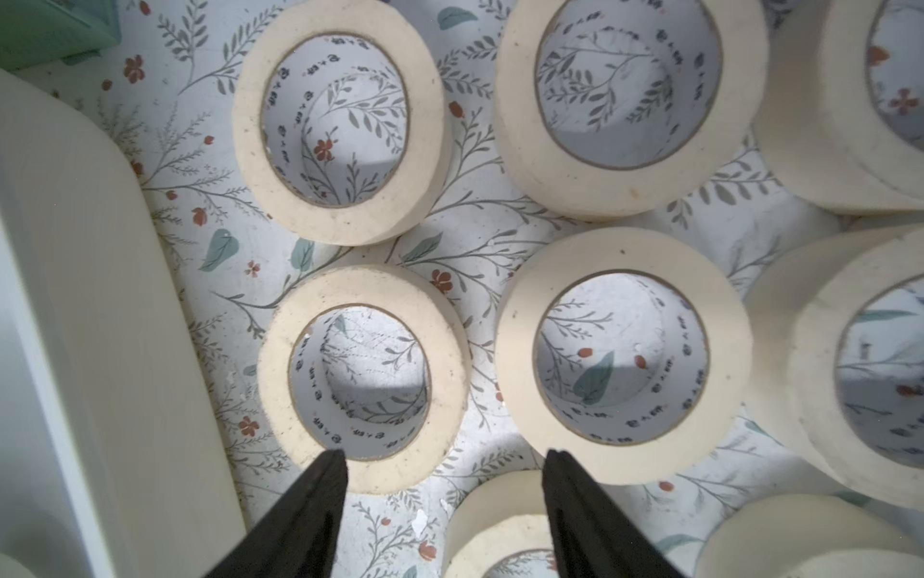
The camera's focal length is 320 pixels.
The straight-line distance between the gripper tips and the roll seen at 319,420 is 12.4cm.
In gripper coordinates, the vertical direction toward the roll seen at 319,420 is down.
